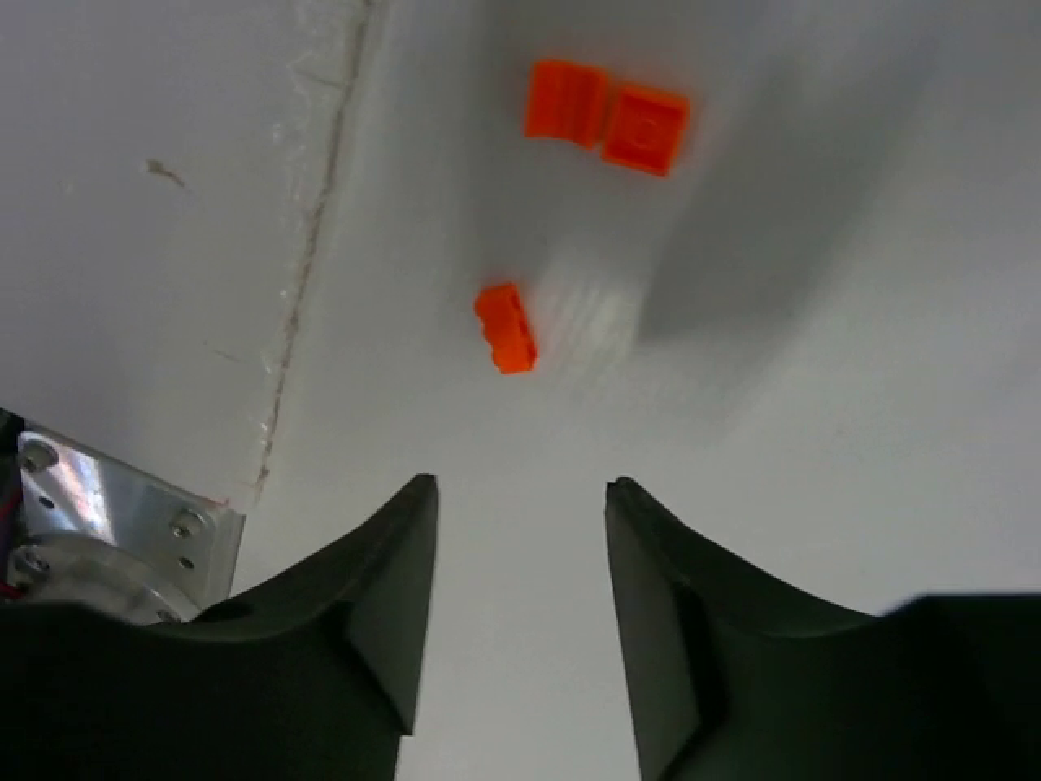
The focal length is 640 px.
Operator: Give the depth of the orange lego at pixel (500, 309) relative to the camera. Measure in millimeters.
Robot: 172 mm
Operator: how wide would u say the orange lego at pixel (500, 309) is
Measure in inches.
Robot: 0.5 in
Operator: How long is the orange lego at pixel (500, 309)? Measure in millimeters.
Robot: 25 mm
